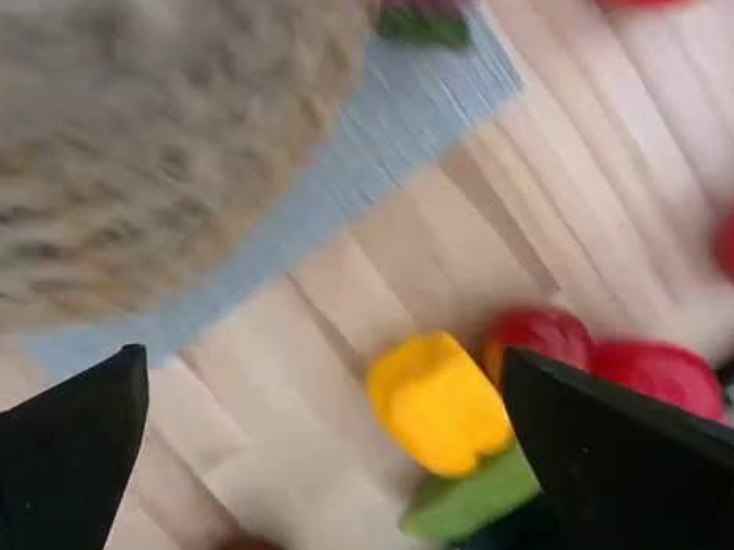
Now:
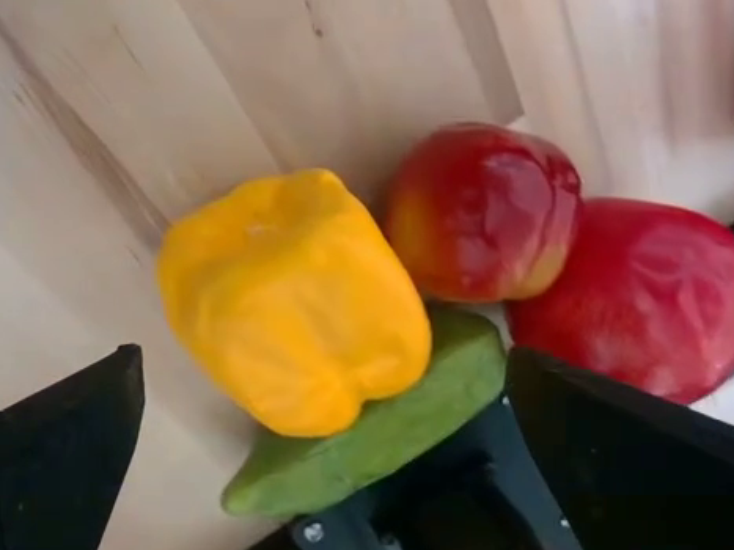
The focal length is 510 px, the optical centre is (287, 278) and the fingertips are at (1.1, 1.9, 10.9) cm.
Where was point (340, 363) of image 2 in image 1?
[464, 432]
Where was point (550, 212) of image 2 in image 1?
[569, 351]
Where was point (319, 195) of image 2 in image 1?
[444, 347]
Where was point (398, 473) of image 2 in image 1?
[512, 519]
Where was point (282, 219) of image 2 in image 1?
[425, 358]
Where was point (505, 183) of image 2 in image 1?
[541, 337]
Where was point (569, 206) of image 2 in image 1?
[579, 348]
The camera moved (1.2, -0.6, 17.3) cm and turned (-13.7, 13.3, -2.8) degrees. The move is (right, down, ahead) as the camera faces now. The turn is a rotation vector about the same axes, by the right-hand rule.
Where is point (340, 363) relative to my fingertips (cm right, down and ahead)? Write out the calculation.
In image 1: (464, 432)
Lens distortion: small
With the camera's turn undone = (464, 432) rotated by (13.7, -13.3, 2.8) degrees = (330, 306)
Disparity in y = 306 - 363 = -57 px
Pixels from centre = 306 - 278 = 28 px
Depth = (focal length * move down - pixels from centre * move ahead) / disparity = (510 * (-0.6) - 28 * 17.3) / (-57) = (-306 - 484.4) / (-57) = -790.4 / (-57) = 13.9 cm
Right of the camera = (x - centre x) * depth / focal length = (340 - 287) * 13.9 / 510 = 1.4 cm
Down from the camera = (y - centre y) * depth / focal length = (363 - 278) * 13.9 / 510 = 2.3 cm
From the fingertips = (right, down, depth) - fingertips = (1.4, 2.3, 13.9) - (1.1, 1.9, 10.9) = (0.3, 0.4, 3.0) cm
Between the fingers? no
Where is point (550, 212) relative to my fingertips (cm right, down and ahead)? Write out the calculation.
In image 1: (569, 351)
Lens distortion: small
With the camera's turn undone = (569, 351) rotated by (13.7, -13.3, 2.8) degrees = (427, 237)
Disparity in x = 427 - 550 = -123 px
Pixels from centre = 427 - 287 = 140 px
Depth = (focal length * move right - pixels from centre * move ahead) / disparity = (510 * 1.2 - 140 * 17.3) / (-123) = (612 - 2422) / (-123) = -1810 / (-123) = 14.7 cm
Right of the camera = (x - centre x) * depth / focal length = (550 - 287) * 14.7 / 510 = 7.6 cm
Down from the camera = (y - centre y) * depth / focal length = (212 - 278) * 14.7 / 510 = -1.9 cm
From the fingertips = (right, down, depth) - fingertips = (7.6, -1.9, 14.7) - (1.1, 1.9, 10.9) = (6.5, -3.8, 3.8) cm
Between the fingers? no
